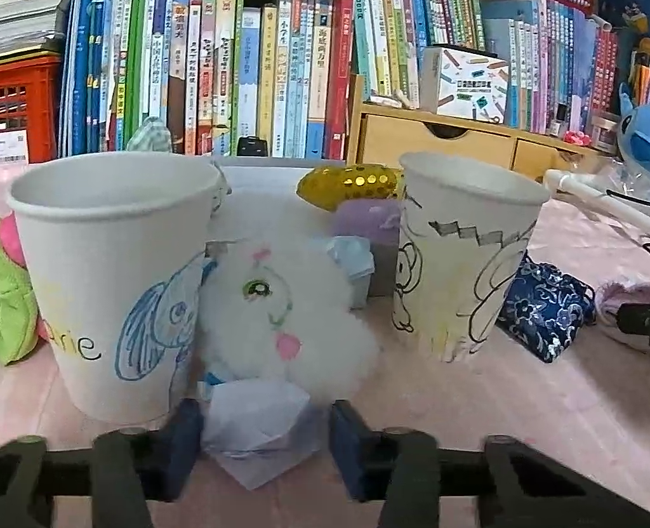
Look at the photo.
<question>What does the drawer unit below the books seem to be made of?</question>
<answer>Wood</answer>
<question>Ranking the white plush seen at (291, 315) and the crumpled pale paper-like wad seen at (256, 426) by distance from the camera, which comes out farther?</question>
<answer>white plush</answer>
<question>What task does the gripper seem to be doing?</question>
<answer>It seems to be picking up or moving a crumpled pale wad on the table.</answer>
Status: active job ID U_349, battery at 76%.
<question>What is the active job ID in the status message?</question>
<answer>U_349</answer>
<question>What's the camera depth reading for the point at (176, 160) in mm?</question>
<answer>176</answer>
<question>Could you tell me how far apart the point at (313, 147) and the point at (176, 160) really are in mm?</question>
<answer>472</answer>
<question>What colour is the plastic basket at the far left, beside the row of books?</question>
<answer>Orange-red</answer>
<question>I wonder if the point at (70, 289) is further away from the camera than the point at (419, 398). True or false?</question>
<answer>False.</answer>
